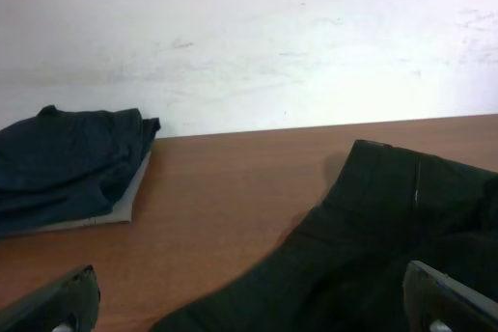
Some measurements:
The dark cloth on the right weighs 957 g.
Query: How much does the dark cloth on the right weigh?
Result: The dark cloth on the right weighs 957 g.
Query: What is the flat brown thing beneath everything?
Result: It is a brown surface that looks like a wooden tabletop.
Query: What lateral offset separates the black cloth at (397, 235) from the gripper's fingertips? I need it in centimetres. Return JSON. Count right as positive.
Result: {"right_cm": 16.5}
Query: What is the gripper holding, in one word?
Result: Nothing.
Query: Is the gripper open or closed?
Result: The gripper is open.
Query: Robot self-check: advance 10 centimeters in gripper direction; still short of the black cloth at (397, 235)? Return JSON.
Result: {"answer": true}
